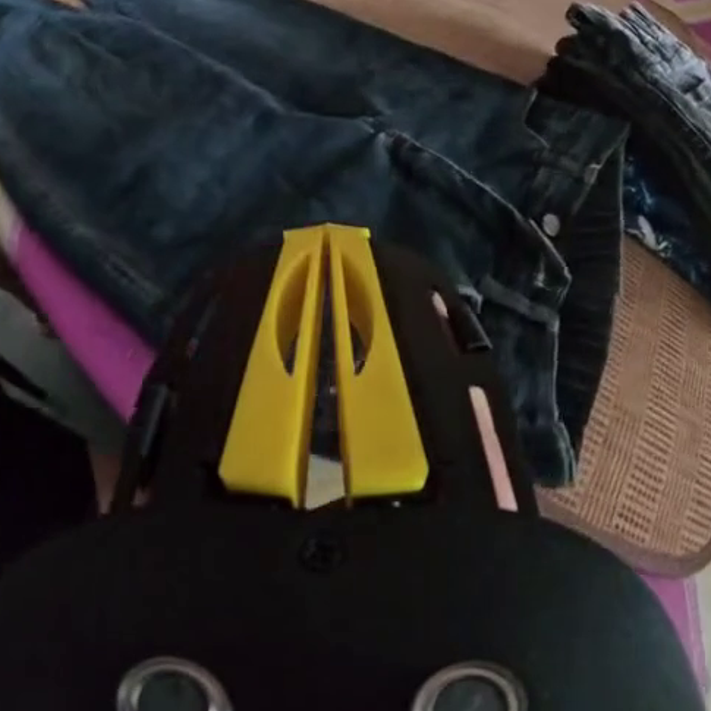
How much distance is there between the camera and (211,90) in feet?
1.15

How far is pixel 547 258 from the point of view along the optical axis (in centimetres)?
32.6

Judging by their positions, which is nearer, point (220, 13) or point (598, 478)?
point (598, 478)

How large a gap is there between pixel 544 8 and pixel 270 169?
35.94 inches

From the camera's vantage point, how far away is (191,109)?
1.109 ft

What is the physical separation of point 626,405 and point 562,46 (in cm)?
45.2

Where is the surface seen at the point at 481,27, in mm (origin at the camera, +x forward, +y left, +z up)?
(570, -241, 570)

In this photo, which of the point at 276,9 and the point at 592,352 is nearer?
the point at 592,352

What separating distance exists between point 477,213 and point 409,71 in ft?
0.77

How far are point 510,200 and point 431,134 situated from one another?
0.11 m

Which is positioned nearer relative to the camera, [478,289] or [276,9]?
[478,289]

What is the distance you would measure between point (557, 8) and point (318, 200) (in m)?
0.97

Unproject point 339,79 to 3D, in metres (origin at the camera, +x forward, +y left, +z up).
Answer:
(0.402, 0.017, 0.309)

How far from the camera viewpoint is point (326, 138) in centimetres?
35.0

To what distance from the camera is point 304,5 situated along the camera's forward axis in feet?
1.57

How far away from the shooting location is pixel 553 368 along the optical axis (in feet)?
0.97

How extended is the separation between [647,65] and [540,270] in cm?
31.9

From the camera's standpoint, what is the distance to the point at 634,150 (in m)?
0.40

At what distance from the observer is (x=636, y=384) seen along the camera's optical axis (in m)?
0.35

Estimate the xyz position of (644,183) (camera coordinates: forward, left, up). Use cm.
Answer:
(39.7, -34.8, 17.8)

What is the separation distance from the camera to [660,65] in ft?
1.12
